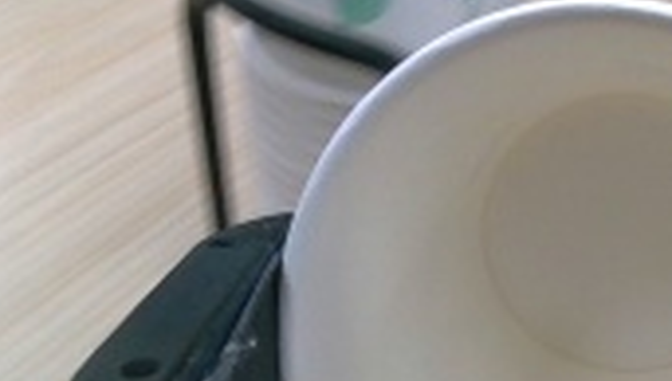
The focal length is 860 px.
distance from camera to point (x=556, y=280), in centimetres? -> 10.2 centimetres
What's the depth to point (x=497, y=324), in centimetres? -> 10.3 centimetres
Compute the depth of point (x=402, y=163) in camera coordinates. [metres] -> 0.089 metres
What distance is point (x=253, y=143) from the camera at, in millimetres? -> 227 millimetres
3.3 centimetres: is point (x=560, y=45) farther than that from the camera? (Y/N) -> Y
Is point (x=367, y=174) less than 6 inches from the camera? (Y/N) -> Y
